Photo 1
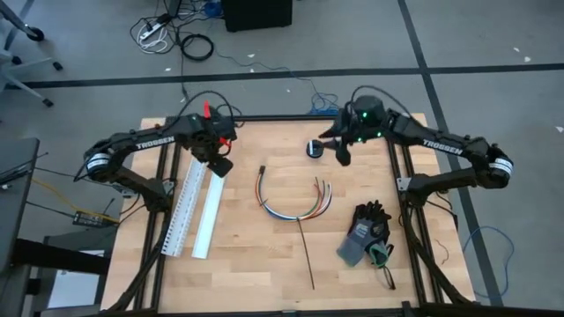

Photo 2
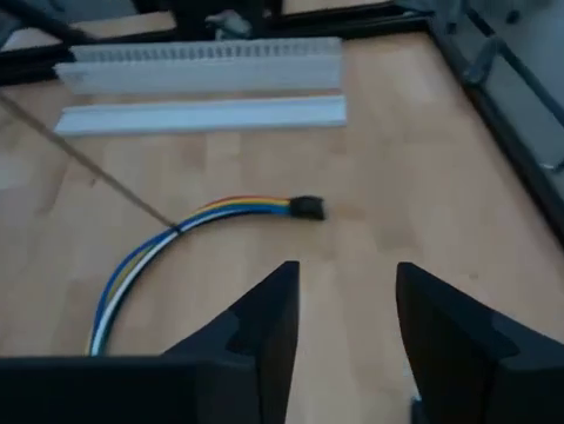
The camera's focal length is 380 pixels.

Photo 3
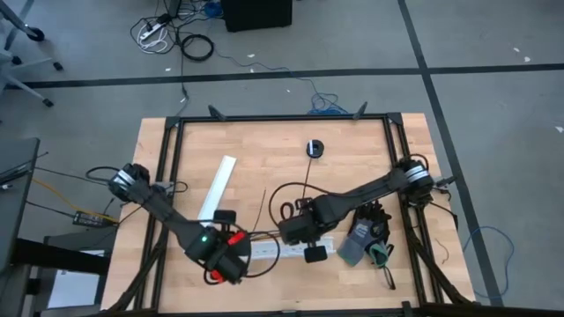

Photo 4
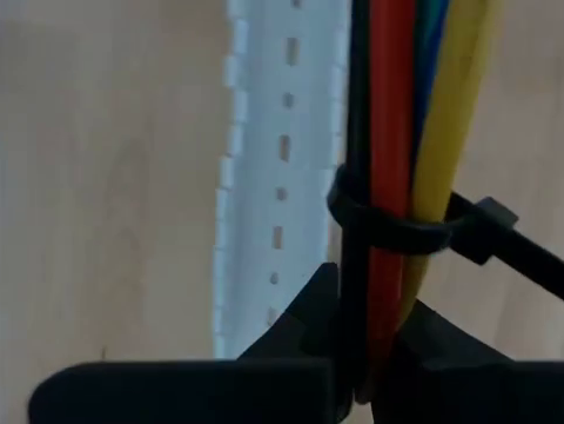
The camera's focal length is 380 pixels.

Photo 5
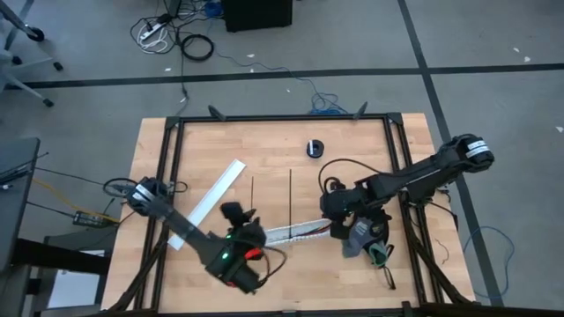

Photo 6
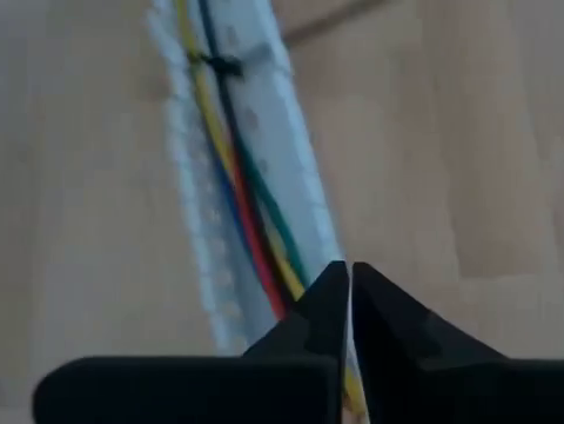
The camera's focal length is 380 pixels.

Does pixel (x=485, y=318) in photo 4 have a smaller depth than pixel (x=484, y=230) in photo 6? No
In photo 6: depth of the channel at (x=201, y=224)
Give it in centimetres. 19.3
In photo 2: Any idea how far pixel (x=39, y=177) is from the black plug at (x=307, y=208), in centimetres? 33.3
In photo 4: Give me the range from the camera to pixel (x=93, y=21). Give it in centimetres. 20.2
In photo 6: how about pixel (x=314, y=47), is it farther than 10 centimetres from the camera Yes
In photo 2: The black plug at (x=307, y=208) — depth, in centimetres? 39.4
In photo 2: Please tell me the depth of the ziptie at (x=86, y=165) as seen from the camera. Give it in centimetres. 48.5
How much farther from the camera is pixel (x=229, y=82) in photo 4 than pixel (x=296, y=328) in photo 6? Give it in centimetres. 13.6
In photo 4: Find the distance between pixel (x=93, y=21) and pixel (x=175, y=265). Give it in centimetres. 13.5
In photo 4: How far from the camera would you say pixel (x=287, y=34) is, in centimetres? 19.1
